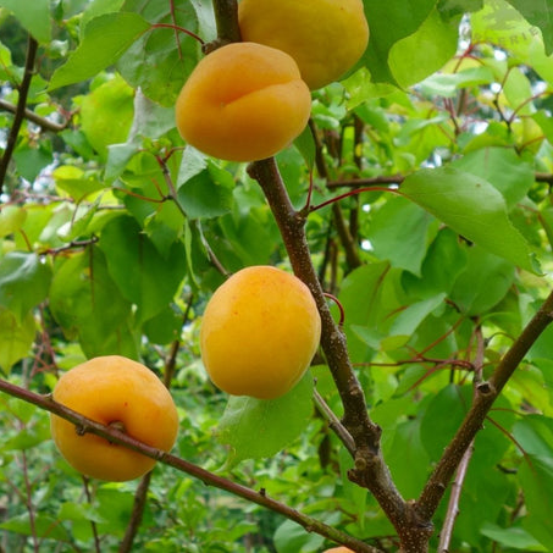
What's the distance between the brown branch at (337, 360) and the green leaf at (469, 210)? Roughly 0.079 meters
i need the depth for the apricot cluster Roughly 0.415 meters
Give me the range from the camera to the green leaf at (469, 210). Roughly 0.485 meters
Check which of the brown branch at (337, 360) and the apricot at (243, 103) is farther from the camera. The brown branch
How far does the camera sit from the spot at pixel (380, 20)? Roughly 0.472 meters
